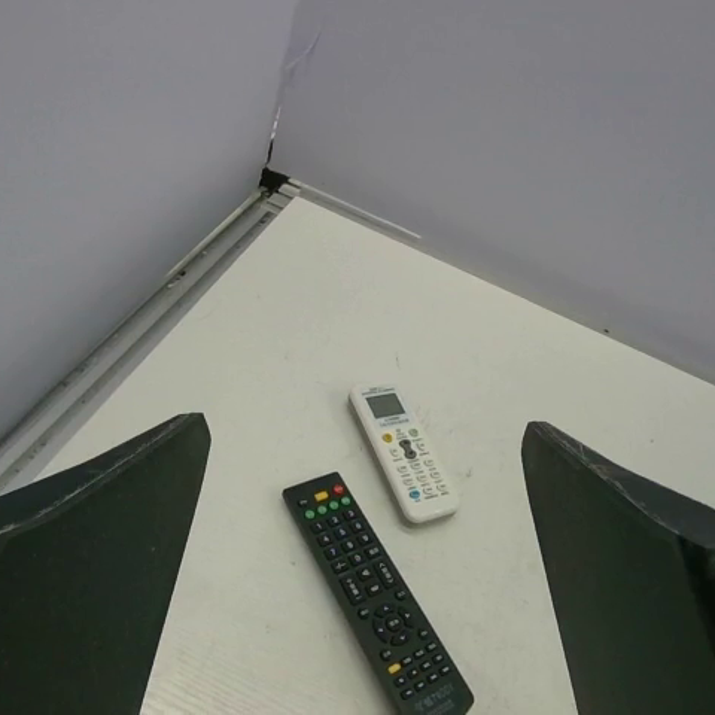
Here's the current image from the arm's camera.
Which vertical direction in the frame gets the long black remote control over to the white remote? Up
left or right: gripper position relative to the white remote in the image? Left
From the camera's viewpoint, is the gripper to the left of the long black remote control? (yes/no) Yes
